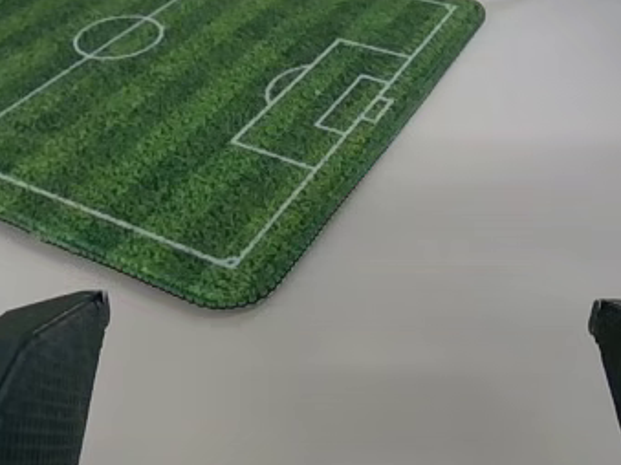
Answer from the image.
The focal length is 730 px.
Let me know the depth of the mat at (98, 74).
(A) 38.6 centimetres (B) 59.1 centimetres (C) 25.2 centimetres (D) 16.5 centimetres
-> C
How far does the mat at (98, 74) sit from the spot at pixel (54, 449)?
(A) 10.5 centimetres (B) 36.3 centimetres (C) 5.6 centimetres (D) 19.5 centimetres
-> D
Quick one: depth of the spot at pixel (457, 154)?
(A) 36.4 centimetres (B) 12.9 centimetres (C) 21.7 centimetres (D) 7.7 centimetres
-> C
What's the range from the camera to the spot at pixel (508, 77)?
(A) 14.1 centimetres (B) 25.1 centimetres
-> B
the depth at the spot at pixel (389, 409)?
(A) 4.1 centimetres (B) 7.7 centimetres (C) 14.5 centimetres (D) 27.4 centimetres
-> C
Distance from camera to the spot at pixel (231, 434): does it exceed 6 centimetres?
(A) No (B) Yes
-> B
